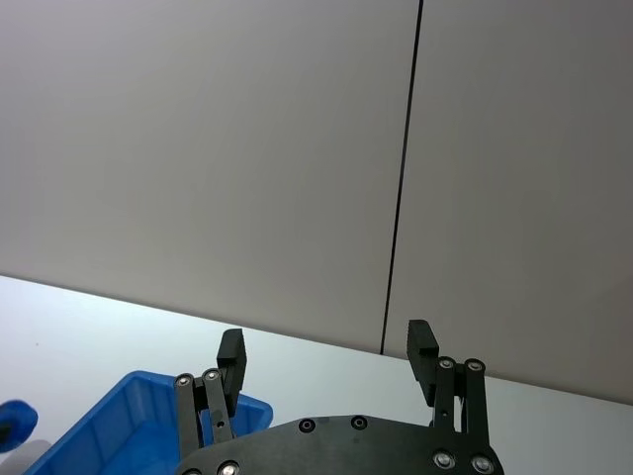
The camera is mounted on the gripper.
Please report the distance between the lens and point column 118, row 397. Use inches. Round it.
About 16 in.
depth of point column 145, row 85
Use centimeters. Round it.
About 53 cm from the camera.
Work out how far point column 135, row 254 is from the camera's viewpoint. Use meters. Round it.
About 0.64 m from the camera.
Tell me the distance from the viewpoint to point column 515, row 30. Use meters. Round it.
Close to 0.39 m.
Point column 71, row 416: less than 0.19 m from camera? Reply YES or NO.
NO
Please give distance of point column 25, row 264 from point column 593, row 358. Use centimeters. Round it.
Somewhere around 93 cm.
